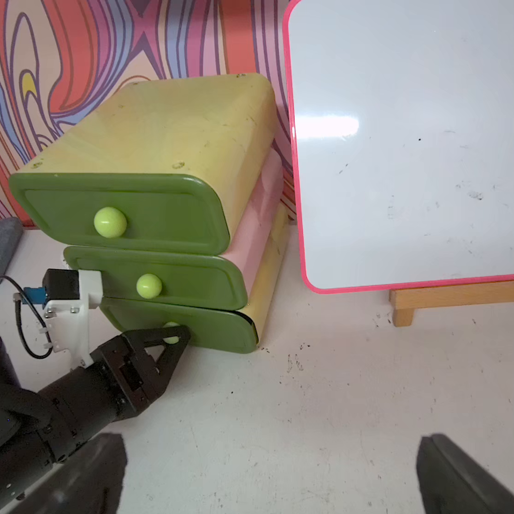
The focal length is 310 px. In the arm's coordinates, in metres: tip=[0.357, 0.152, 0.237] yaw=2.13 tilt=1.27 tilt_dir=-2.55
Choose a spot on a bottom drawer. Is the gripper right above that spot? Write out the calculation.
Bottom drawer: at (218, 330)
Going straight down, the gripper lands: below the picture
Offset right in the picture ≈ -0.089 m
Offset up in the picture ≈ 0.182 m
Picture right, in the arm's axes = (cos(yaw), sin(yaw)) = (cos(2.13), sin(2.13)) = (-0.531, 0.848)
Picture up, in the arm's axes = (-sin(yaw), cos(yaw)) = (-0.848, -0.531)
Move = offset right * picture right + offset up * picture up = -0.089 * (-0.531, 0.848) + 0.182 * (-0.848, -0.531) = (-0.107, -0.172) m
Target = tip + move = (0.357, 0.152) + (-0.107, -0.172) = (0.250, -0.020) m
Length of the move = sqrt((-0.107)^2 + (-0.172)^2) = 0.203 m
Lined up (within 0.02 m)? 0.203 >= 0.02, so no
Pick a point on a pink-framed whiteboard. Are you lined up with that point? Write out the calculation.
Pink-framed whiteboard: at (471, 143)
Going straight down, the gripper lands: below the picture
Offset right in the picture ≈ 0.190 m
Offset up in the picture ≈ 0.279 m
Picture right, in the arm's axes = (cos(yaw), sin(yaw)) = (cos(2.13), sin(2.13)) = (-0.531, 0.848)
Picture up, in the arm's axes = (-sin(yaw), cos(yaw)) = (-0.848, -0.531)
Move = offset right * picture right + offset up * picture up = 0.190 * (-0.531, 0.848) + 0.279 * (-0.848, -0.531) = (-0.337, 0.013) m
Target = tip + move = (0.357, 0.152) + (-0.337, 0.013) = (0.020, 0.165) m
Length of the move = sqrt((-0.337)^2 + 0.013^2) = 0.337 m
Lined up (within 0.02 m)? 0.337 >= 0.02, so no
